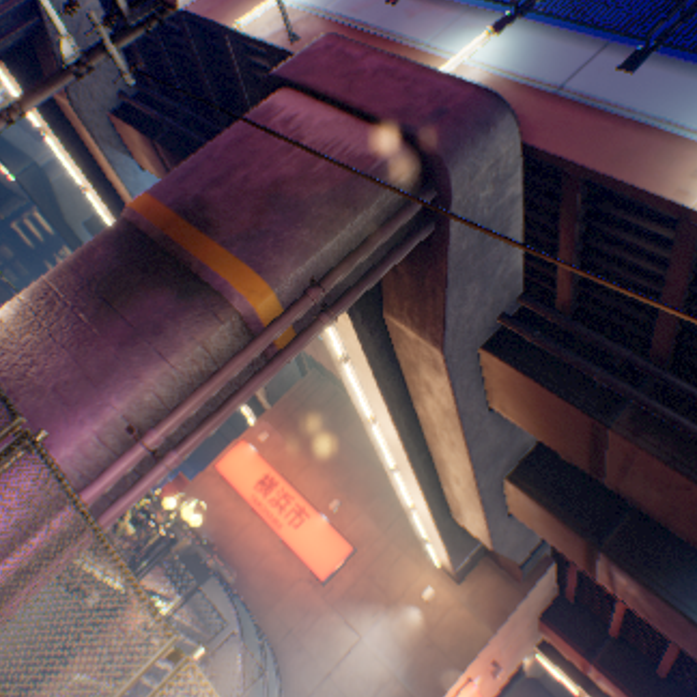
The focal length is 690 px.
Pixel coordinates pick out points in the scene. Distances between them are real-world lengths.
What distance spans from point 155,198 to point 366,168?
10.4ft

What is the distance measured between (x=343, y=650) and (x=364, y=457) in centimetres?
675

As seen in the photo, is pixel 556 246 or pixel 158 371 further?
pixel 556 246

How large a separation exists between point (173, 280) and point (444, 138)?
13.3 ft

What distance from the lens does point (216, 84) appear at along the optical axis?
16.9 m

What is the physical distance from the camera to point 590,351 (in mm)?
11527

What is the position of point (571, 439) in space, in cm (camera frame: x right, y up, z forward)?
(387, -155, 1204)

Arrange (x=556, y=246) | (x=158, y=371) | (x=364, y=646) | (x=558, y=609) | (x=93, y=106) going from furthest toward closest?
(x=558, y=609) > (x=364, y=646) > (x=93, y=106) > (x=556, y=246) > (x=158, y=371)

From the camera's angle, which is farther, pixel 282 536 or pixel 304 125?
pixel 282 536

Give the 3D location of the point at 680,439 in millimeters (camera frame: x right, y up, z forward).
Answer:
(4948, -1327, 10310)

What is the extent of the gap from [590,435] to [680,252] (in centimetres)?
361

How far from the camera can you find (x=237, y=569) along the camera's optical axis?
2507cm

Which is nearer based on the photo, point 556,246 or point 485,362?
point 556,246

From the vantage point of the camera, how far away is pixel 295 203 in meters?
9.11

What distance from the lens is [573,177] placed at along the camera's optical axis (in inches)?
375

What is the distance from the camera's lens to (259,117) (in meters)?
10.5

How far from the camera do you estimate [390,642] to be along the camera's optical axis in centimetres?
2239

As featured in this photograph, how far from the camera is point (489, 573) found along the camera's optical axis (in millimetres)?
22791

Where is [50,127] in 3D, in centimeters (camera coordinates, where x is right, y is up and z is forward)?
(-896, 669, 2042)

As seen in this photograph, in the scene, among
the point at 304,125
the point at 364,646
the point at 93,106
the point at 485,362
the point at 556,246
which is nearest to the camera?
the point at 304,125

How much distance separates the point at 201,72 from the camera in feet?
53.9

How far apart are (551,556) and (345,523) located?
7268 mm

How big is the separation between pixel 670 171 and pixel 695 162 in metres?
0.34
